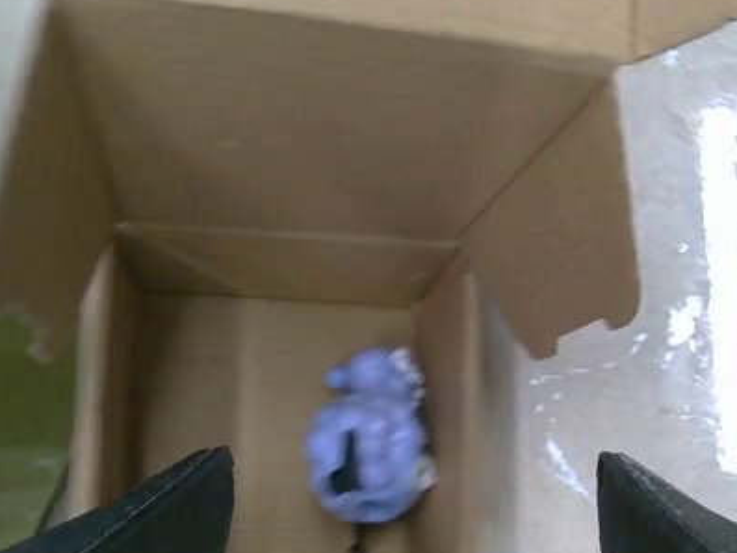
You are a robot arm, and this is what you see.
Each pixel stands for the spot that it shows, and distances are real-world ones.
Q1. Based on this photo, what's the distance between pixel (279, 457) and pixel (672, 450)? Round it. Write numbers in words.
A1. six inches

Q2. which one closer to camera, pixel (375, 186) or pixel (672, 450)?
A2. pixel (375, 186)

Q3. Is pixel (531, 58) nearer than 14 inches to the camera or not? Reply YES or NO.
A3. YES

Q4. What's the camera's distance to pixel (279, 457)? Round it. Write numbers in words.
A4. eleven inches

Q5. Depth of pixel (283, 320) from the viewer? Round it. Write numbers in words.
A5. twelve inches

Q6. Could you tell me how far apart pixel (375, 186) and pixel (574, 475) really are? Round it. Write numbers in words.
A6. five inches

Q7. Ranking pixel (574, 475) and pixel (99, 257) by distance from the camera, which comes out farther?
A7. pixel (574, 475)

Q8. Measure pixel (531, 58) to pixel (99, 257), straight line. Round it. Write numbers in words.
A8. five inches

